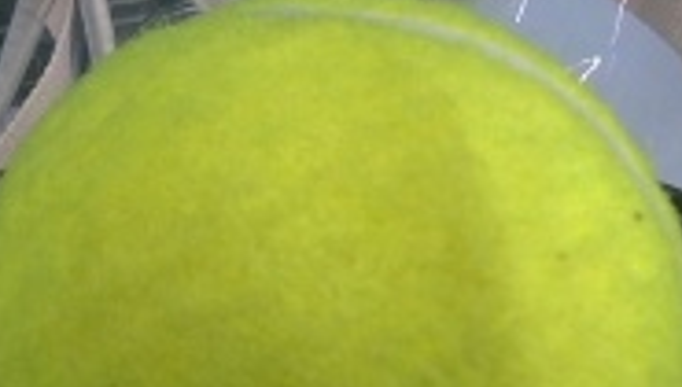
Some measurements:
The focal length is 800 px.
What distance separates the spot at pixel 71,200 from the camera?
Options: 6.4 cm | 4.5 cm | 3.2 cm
6.4 cm
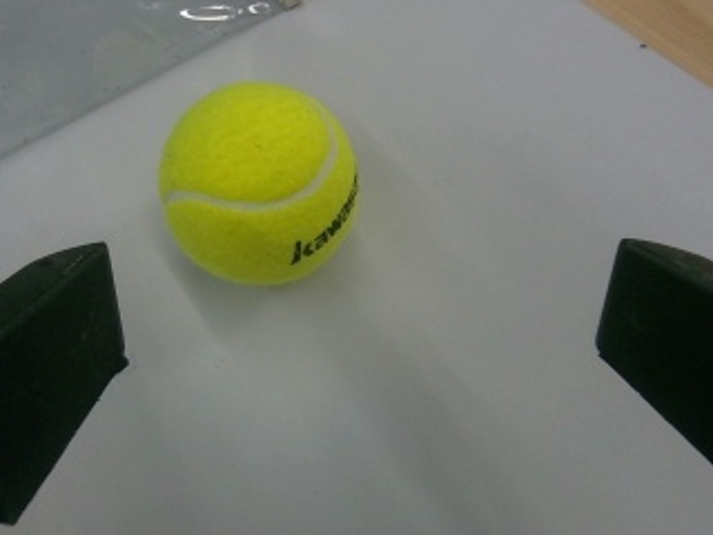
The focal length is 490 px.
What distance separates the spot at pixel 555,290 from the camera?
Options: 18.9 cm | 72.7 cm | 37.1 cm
18.9 cm
